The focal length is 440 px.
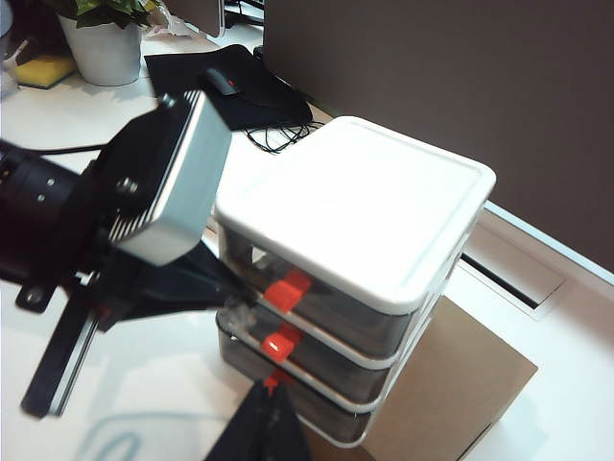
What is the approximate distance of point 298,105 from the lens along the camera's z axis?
907 mm

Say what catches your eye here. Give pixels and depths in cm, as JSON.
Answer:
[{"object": "plant pot", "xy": [101, 43], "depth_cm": 85.7}]

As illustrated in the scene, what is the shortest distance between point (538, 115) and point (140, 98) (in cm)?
73.6

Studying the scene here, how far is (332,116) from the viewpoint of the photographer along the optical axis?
906mm

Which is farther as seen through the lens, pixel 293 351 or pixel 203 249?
pixel 293 351

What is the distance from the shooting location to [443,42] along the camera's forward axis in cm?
64.4

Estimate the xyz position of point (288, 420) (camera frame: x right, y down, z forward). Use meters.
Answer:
(-0.005, 0.036, 0.083)

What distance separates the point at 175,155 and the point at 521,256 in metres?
0.60

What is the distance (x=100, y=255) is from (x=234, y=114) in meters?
0.67

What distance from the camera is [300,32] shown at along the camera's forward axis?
870 millimetres

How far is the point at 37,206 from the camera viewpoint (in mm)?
203

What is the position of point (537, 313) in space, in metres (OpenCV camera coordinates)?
(0.285, 0.107, 0.555)

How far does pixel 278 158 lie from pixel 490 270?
0.42 metres

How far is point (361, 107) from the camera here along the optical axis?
828 mm

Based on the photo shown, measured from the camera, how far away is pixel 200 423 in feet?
1.33

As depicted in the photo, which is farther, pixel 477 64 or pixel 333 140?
pixel 477 64

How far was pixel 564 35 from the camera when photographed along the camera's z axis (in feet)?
1.71

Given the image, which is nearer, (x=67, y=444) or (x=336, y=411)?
(x=336, y=411)
